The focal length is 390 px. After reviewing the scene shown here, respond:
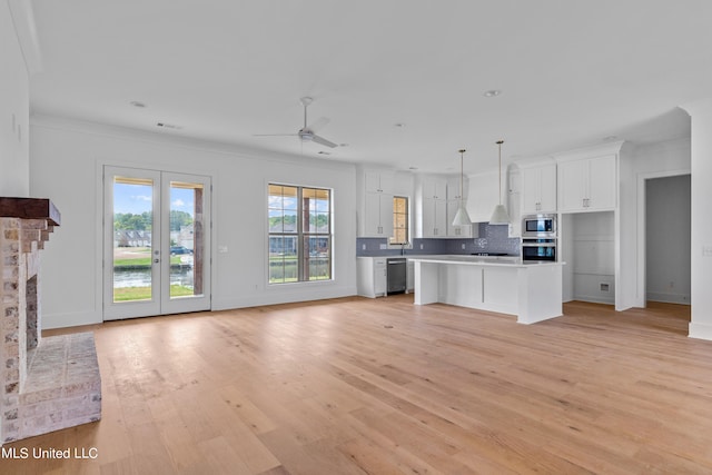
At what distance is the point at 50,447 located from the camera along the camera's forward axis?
2260 millimetres

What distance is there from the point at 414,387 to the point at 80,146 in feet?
17.7

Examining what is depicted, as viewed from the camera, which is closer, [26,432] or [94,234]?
[26,432]

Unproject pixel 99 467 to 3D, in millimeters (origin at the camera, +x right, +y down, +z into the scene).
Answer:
(-1343, 1206, 2043)

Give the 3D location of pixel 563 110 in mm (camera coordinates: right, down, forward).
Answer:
(2569, -1571, 4832)

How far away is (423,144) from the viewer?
6574 millimetres

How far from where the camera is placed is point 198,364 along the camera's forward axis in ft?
12.2

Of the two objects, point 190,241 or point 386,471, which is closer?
point 386,471

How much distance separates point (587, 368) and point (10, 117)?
5.02m

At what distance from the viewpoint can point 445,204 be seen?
9711 mm

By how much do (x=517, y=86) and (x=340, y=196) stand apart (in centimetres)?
453

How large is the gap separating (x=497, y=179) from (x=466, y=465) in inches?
296

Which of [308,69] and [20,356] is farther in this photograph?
[308,69]

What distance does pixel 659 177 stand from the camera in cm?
659

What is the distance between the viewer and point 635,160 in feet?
21.9

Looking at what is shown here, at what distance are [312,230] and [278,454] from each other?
5760 mm

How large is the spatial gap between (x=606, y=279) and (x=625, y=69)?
4.81 m

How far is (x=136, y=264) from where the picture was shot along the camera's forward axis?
19.0 feet

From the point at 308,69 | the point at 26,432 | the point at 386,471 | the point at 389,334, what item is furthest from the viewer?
the point at 389,334

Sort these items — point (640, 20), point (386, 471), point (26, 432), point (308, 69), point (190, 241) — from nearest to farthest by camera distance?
point (386, 471)
point (26, 432)
point (640, 20)
point (308, 69)
point (190, 241)

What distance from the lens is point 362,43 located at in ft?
10.6

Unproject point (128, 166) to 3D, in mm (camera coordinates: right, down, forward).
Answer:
(-3325, -1041, 5703)

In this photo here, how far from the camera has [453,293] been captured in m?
6.99
